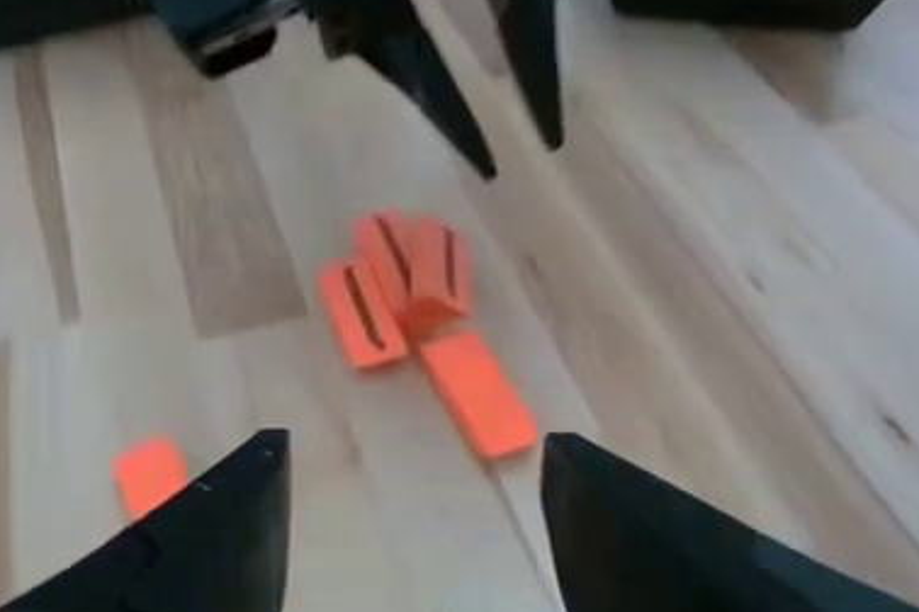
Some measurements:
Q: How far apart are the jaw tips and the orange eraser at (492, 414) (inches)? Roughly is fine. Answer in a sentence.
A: The gap from the gripper tips to the orange eraser at (492, 414) is around 7 inches.
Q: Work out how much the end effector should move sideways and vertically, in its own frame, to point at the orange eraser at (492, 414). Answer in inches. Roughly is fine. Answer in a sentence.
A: The in-plane displacement from the gripper axis to the orange eraser at (492, 414) amounts to 2 inches to the right and 3 inches down.
